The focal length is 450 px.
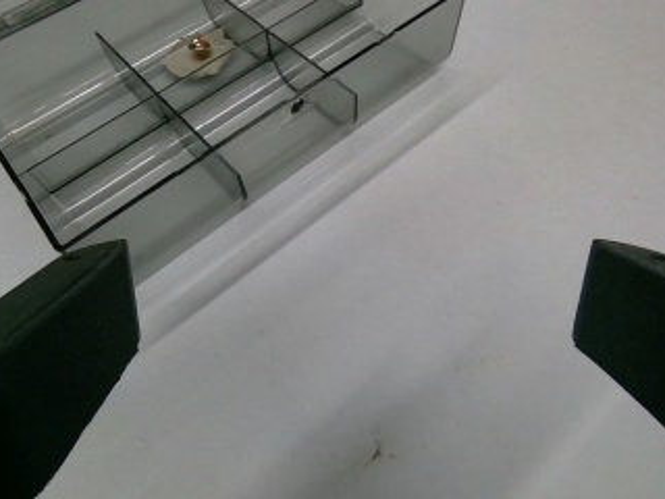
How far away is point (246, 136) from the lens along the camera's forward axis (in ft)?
0.493

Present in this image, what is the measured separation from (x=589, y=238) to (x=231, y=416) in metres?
0.147

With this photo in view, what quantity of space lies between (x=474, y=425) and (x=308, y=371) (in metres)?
0.056

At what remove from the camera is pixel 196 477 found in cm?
13.9

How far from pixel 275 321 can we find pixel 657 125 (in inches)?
7.32

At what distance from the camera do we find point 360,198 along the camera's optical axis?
187 mm

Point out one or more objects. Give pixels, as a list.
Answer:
- ring (198,44)

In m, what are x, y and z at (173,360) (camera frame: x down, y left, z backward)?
(0.039, 0.056, -0.157)

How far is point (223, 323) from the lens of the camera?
163mm

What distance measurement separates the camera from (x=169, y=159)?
7.71 inches

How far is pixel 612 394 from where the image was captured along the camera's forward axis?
0.147 meters

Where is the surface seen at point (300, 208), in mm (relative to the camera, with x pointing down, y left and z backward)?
(-17, 13, -185)

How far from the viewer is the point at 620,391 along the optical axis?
0.483 feet

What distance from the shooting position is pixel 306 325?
0.529 ft

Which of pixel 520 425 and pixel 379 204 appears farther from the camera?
pixel 379 204

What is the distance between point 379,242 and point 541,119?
0.097m

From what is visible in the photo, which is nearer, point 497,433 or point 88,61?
point 497,433
